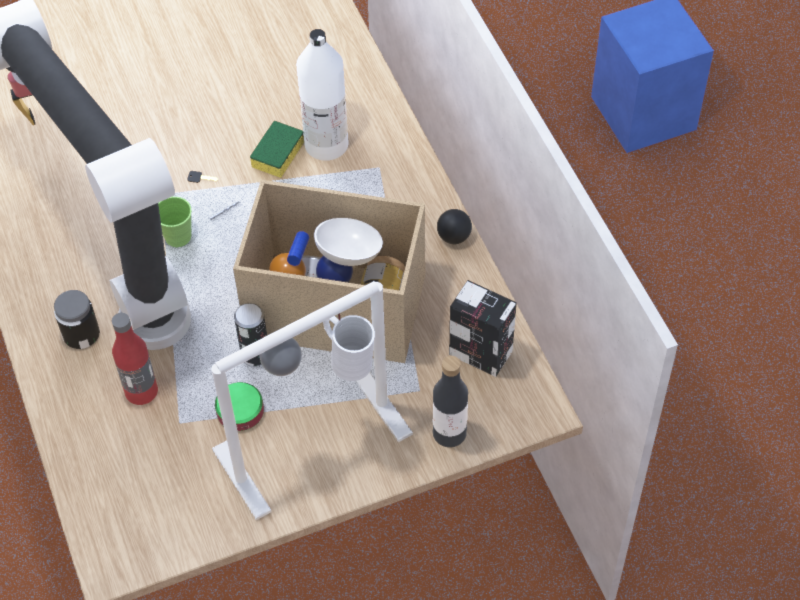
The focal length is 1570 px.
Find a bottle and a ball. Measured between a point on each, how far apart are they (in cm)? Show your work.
Bottle: at (450, 405), depth ≈ 263.2 cm
Ball: at (454, 226), depth ≈ 294.5 cm
Offset in the image plane ≈ 31.6 cm
Depth offset = 294.5 - 263.2 = 31.3 cm
Straight-line distance = √(offset in the image plane² + depth offset²) = √(31.6² + 31.3²) = 44.5 cm
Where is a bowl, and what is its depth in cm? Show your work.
Location: (348, 241)
Opposite edges: (315, 242), (382, 242)
Span in pixels = 382 - 315 = 67 px
Actual span ≈ 12.0 cm
Depth = focal length · actual span / span in pixels = 1570 · 12.0 / 67 = 281.2 cm
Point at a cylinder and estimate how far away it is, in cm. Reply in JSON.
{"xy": [298, 248], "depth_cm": 277.9}
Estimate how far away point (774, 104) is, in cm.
433.1
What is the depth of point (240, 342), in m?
2.79
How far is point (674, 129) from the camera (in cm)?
423.5
